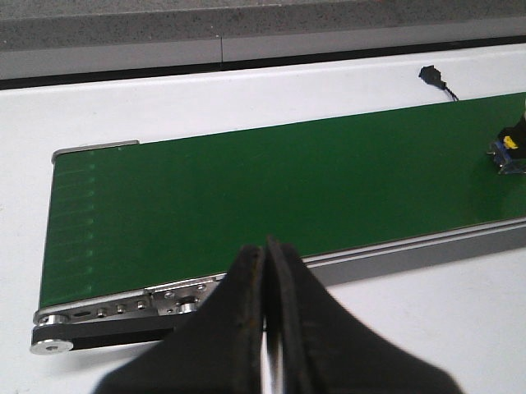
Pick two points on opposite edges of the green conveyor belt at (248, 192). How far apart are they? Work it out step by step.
Real size ≈ 40.7 cm
Edge pixels: (48, 231), (485, 148)
Apparent size = √((485 - 48)² + (231 - 148)²) = 445 px
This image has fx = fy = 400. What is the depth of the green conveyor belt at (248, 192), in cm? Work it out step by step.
Depth = focal length · real size / apparent size = 400 · 40.7 / 445 = 36.6 cm
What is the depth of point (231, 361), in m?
0.063
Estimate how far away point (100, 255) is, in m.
0.318
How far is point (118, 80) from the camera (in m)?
0.545
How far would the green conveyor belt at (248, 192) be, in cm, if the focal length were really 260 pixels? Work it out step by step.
Depth = focal length · real size / apparent size = 260 · 40.7 / 445 = 23.8 cm
